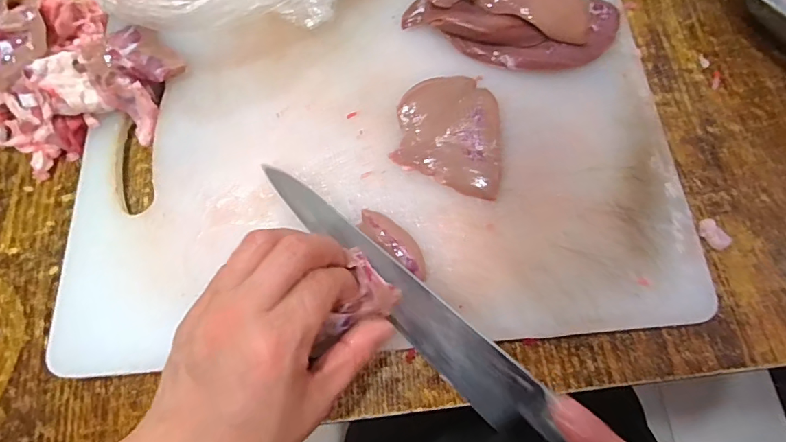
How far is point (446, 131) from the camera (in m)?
0.309
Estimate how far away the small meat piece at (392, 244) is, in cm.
28.8
